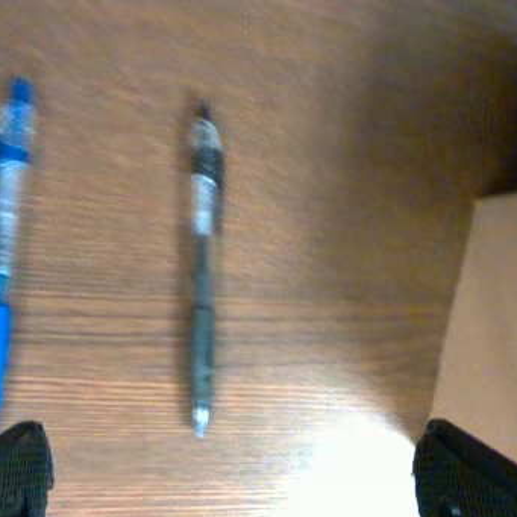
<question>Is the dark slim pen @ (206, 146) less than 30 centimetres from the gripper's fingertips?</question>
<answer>Yes</answer>
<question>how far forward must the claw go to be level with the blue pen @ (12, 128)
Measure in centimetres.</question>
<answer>12.3</answer>
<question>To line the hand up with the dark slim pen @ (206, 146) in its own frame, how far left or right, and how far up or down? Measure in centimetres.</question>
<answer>1.4 to the left / 2.9 up</answer>
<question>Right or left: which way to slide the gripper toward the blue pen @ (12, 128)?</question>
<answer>left</answer>
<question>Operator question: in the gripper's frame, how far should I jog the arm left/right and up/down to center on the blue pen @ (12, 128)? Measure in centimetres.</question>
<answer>8.7 to the left / 4.0 up</answer>
